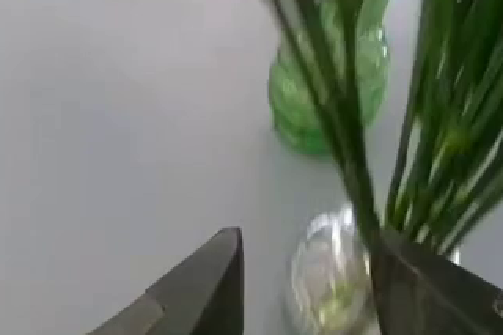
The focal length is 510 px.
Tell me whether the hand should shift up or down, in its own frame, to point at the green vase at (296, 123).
down
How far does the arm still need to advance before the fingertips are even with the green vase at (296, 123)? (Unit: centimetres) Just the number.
20.9
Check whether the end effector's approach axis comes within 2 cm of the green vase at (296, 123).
no
